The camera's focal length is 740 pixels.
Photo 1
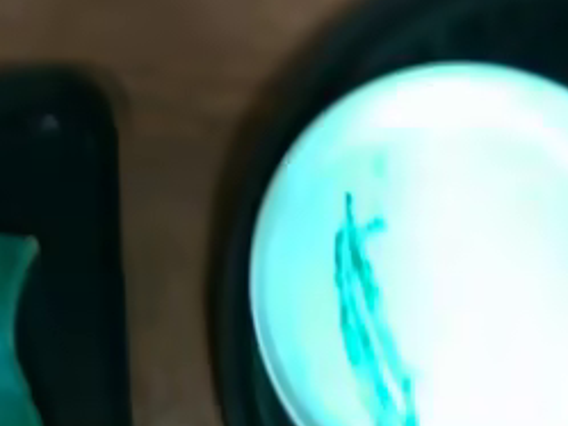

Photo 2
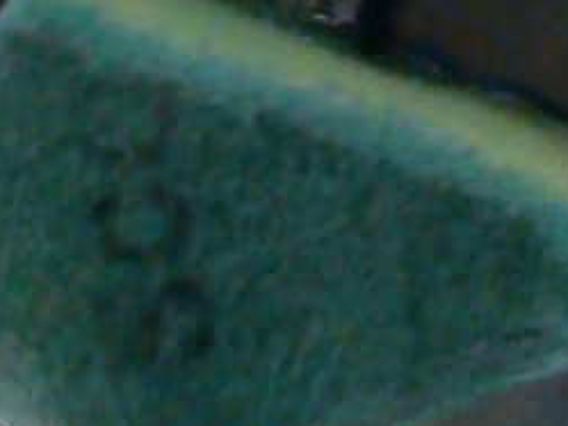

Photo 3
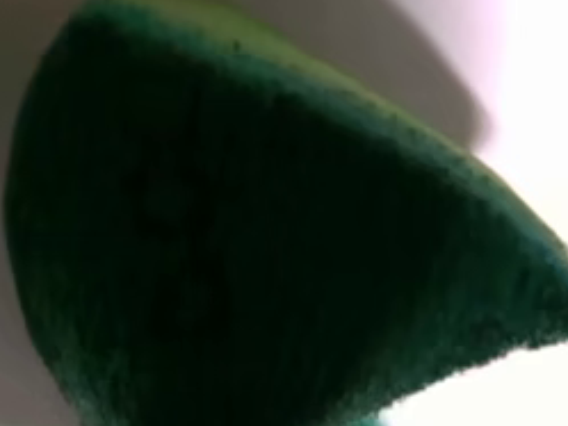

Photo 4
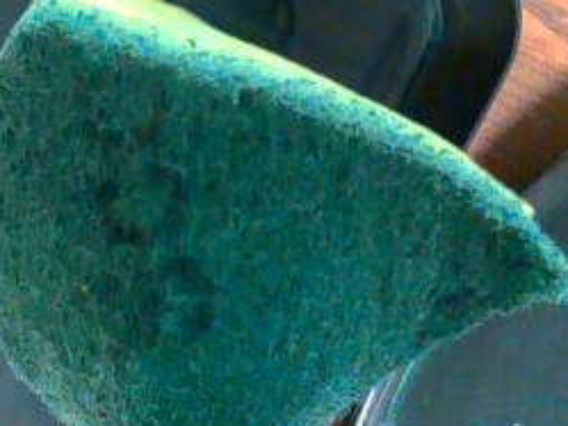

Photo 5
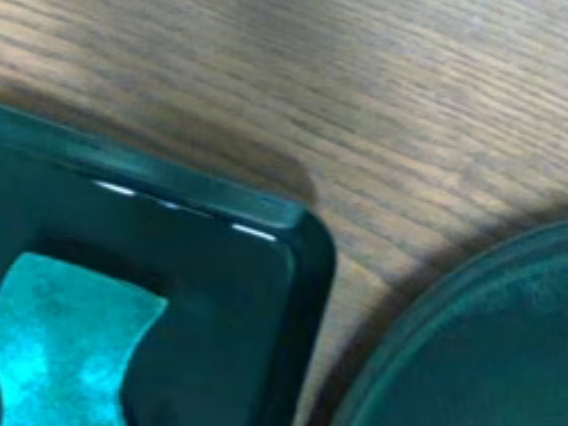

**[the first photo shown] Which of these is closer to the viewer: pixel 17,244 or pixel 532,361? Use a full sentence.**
Of the two, pixel 17,244 and pixel 532,361, the one nearest the camera is pixel 17,244.

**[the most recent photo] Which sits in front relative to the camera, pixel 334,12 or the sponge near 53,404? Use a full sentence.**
Comparing how far pixel 334,12 and the sponge near 53,404 are from the camera, the nearer is the sponge near 53,404.

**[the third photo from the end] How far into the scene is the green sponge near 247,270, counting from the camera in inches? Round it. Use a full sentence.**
The estimated depth of the green sponge near 247,270 from the camera is 3 in.

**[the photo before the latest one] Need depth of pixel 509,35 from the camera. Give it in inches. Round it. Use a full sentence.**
The range from the camera to pixel 509,35 is 8 in.

